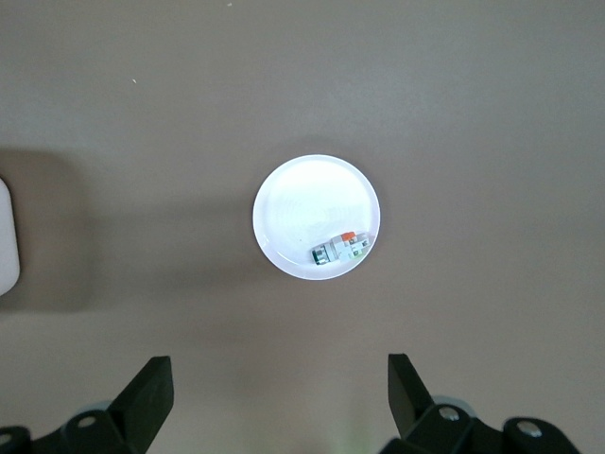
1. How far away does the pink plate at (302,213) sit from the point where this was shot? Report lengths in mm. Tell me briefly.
From the lens, the pink plate at (302,213) is about 538 millimeters away.
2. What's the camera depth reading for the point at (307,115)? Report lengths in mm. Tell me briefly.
The point at (307,115) appears at a camera distance of 514 millimeters.
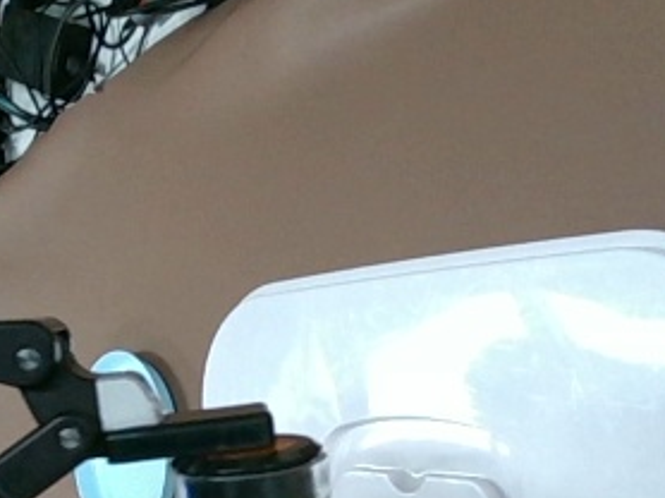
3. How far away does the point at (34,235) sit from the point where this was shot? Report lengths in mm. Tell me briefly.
From the lens, the point at (34,235) is about 1065 millimeters away.
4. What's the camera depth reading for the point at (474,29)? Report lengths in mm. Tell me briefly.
The point at (474,29) appears at a camera distance of 598 millimeters.
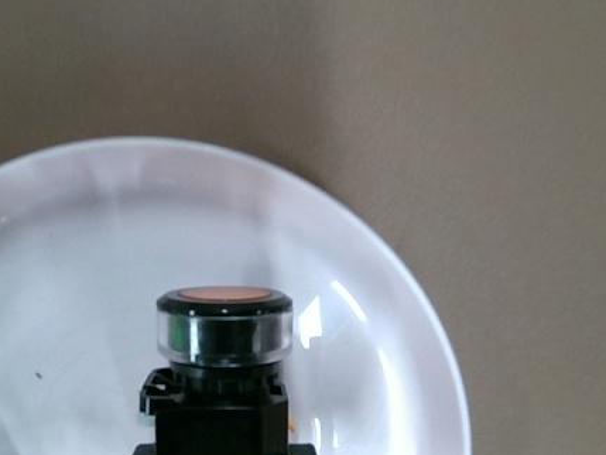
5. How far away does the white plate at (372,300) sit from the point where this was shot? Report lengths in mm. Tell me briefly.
From the lens, the white plate at (372,300) is about 156 millimeters away.
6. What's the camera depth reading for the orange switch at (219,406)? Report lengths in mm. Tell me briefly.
The orange switch at (219,406) appears at a camera distance of 125 millimeters.
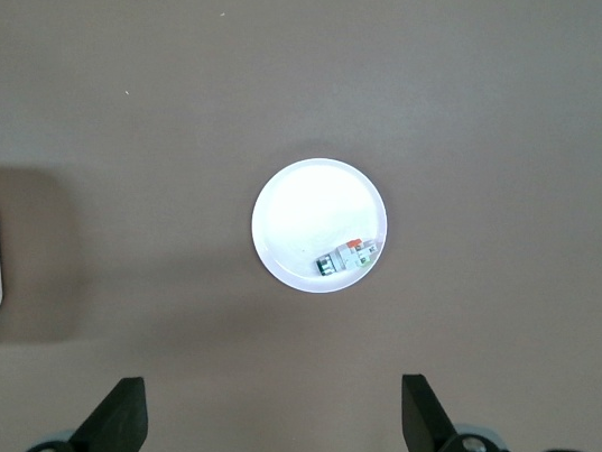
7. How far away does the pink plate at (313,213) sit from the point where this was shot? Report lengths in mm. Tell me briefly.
From the lens, the pink plate at (313,213) is about 600 millimeters away.
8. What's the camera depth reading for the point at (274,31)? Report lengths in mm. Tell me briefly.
The point at (274,31) appears at a camera distance of 578 millimeters.
